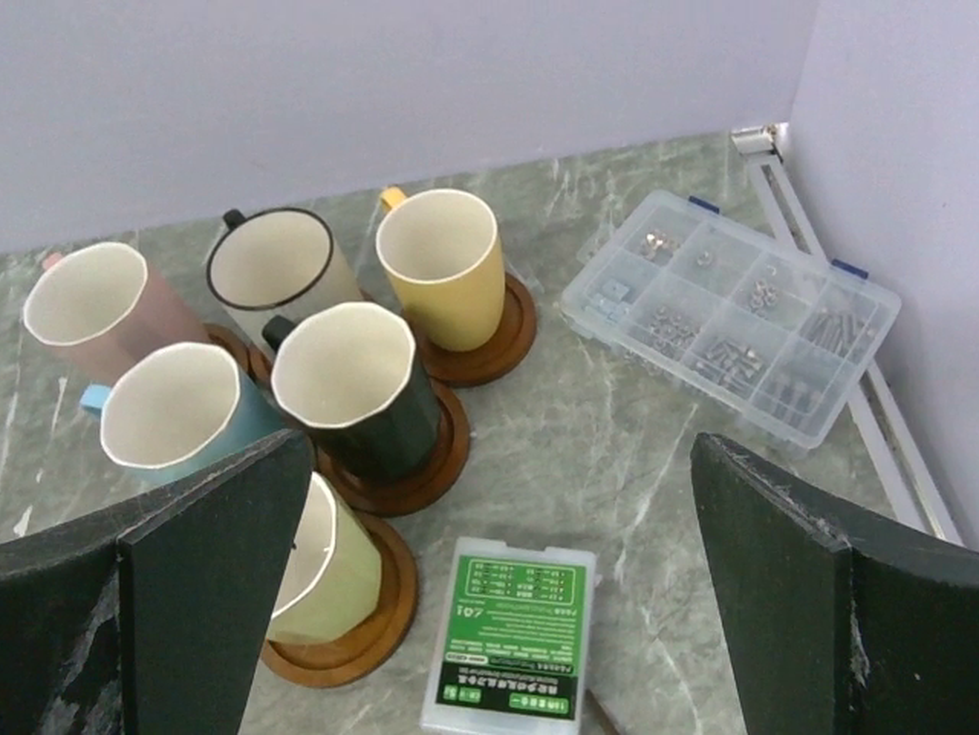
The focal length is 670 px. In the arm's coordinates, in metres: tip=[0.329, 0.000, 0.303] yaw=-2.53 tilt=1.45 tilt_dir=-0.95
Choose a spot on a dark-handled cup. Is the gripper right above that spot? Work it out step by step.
Dark-handled cup: pixel (349, 378)
Where the gripper would land: (571, 650)
Gap right in the picture ≈ -0.135 m
Gap up in the picture ≈ 0.159 m
Picture right, in the arm's axes = (cos(yaw), sin(yaw)) = (cos(-2.53), sin(-2.53)) = (-0.819, -0.574)
Picture up, in the arm's axes = (-sin(yaw), cos(yaw)) = (0.574, -0.819)
Move = gap right * picture right + gap up * picture up = -0.135 * (-0.819, -0.574) + 0.159 * (0.574, -0.819) = (0.202, -0.053) m
New position = tip + move = (0.329, 0.000) + (0.202, -0.053) = (0.531, -0.053) m
Distance to move = sqrt(0.202^2 + (-0.053)^2) = 0.209 m
Lined up (within 0.02 m)? 0.209 >= 0.02, so no
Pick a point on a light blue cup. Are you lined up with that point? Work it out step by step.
Light blue cup: pixel (182, 409)
Where the gripper would land: (571, 650)
Gap right in the picture ≈ -0.229 m
Gap up in the picture ≈ 0.131 m
Picture right, in the arm's axes = (cos(yaw), sin(yaw)) = (cos(-2.53), sin(-2.53)) = (-0.819, -0.574)
Picture up, in the arm's axes = (-sin(yaw), cos(yaw)) = (0.574, -0.819)
Move = gap right * picture right + gap up * picture up = -0.229 * (-0.819, -0.574) + 0.131 * (0.574, -0.819) = (0.263, 0.024) m
New position = tip + move = (0.329, 0.000) + (0.263, 0.024) = (0.592, 0.024) m
Distance to move = sqrt(0.263^2 + 0.024^2) = 0.264 m
Lined up (within 0.02 m)? 0.264 >= 0.02, so no
